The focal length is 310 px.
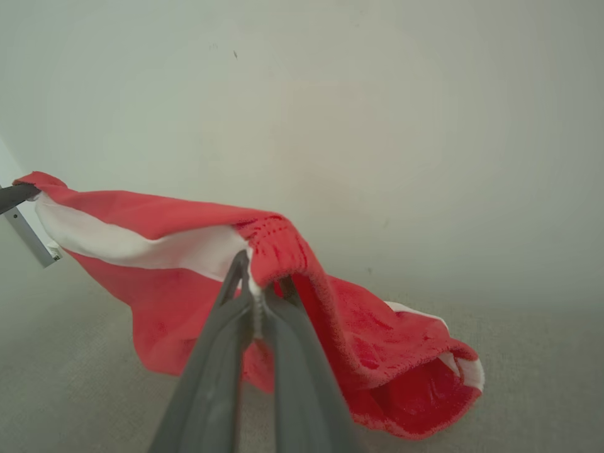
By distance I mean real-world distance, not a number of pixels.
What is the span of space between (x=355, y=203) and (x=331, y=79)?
168 mm

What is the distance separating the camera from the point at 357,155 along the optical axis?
0.44 metres

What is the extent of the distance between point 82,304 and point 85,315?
0.04 meters

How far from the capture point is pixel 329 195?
0.48 m

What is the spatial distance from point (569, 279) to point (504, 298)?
7.4 cm

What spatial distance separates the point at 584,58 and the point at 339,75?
0.23 metres

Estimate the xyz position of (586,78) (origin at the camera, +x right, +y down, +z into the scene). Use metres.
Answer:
(0.259, -0.135, 0.308)

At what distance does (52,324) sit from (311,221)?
15.39 inches

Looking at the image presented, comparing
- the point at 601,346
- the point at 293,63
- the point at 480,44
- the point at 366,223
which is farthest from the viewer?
the point at 366,223

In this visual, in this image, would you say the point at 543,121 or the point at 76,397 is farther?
the point at 543,121

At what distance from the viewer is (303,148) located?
1.498 feet

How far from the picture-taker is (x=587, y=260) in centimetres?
37.2

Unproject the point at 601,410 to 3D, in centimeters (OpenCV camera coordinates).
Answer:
(18.9, 11.6, 19.6)

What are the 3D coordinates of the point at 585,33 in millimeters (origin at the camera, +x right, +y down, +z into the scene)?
(248, -169, 295)

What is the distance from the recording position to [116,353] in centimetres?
29.2

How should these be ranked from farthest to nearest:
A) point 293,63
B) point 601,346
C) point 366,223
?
1. point 366,223
2. point 293,63
3. point 601,346

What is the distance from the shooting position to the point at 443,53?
0.35m

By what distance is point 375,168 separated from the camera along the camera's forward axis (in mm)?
436

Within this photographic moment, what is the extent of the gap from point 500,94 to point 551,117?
5.3 cm

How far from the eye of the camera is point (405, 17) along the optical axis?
13.76 inches

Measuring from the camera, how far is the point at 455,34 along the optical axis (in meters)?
0.34

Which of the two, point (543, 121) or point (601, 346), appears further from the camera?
point (543, 121)

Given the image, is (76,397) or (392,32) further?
(392,32)
